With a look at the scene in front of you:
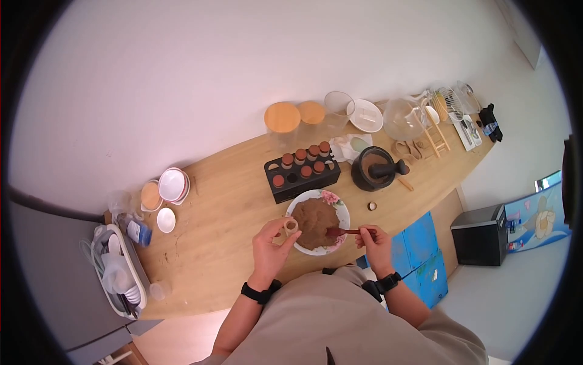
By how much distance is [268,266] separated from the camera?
351mm

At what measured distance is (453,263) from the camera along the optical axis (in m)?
1.326

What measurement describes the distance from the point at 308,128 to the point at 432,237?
4.567 feet

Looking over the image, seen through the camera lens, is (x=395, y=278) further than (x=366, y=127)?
No

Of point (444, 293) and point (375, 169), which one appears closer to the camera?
point (375, 169)

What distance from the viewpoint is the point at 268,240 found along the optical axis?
36.6 cm

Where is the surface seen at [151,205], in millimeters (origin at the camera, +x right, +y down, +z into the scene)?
(-506, 84, 525)

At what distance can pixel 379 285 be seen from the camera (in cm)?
38.4

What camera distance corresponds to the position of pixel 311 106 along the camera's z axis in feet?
1.757

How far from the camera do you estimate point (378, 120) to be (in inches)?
24.31

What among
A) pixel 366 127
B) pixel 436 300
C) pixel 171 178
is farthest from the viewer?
pixel 436 300

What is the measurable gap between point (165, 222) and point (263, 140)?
1.502 feet

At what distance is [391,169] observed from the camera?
525 millimetres

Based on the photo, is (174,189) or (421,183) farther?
(421,183)

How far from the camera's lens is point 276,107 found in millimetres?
491

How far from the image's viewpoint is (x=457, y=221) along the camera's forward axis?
4.833 ft

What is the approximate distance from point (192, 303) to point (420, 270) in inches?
60.69

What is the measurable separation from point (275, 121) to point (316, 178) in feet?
0.660

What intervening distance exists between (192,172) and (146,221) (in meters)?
0.288

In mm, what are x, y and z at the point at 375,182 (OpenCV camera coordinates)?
(270, 0, 564)

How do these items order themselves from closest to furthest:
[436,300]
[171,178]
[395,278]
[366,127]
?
[395,278] → [171,178] → [366,127] → [436,300]

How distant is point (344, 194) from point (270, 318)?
0.447 m

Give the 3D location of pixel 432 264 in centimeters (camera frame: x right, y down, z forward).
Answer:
(117.7, 69.5, 112.4)
